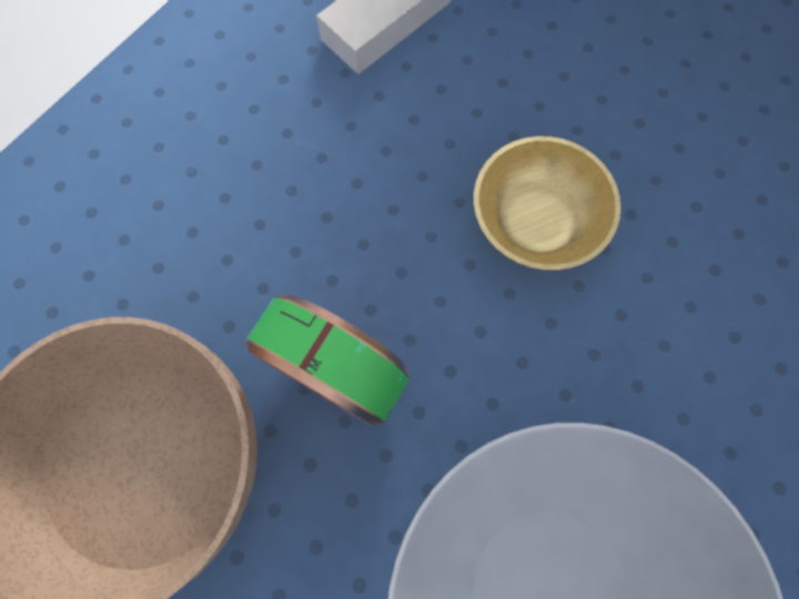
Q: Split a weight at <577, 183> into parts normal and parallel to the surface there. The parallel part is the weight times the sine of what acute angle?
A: around 49°
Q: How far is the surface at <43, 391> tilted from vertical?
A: around 18°
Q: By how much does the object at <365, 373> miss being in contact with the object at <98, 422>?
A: around 1.5cm
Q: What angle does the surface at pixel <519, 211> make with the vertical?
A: around 90°
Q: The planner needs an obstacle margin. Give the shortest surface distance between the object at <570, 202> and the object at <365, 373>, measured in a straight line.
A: around 9.2cm
